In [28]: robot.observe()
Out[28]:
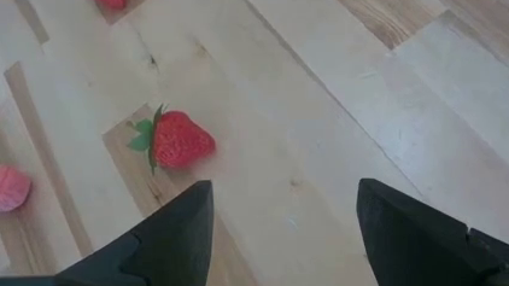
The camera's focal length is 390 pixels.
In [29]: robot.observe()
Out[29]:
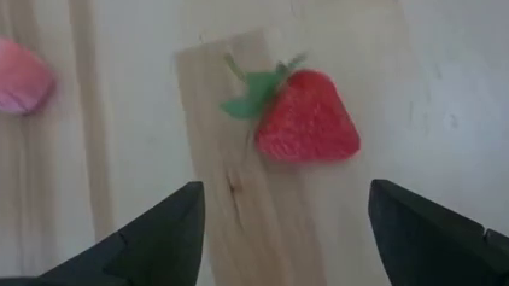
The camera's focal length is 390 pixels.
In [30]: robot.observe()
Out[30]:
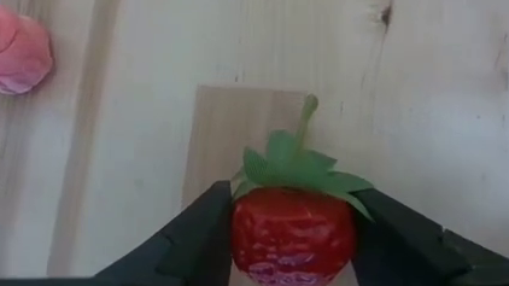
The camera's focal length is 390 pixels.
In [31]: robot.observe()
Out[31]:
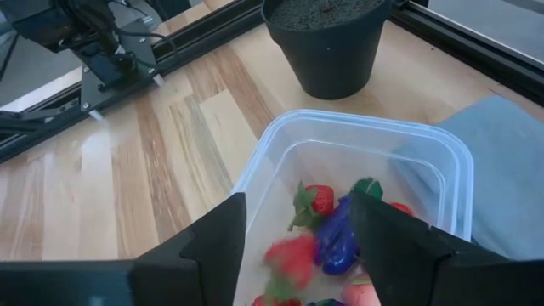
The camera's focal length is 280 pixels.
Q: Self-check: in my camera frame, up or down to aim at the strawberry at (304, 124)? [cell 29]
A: Up.
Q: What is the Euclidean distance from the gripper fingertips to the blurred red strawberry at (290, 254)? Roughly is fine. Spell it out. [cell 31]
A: Ten centimetres.
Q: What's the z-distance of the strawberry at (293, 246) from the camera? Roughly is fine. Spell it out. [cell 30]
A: Nine centimetres.
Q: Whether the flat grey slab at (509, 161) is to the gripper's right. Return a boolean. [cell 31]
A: True
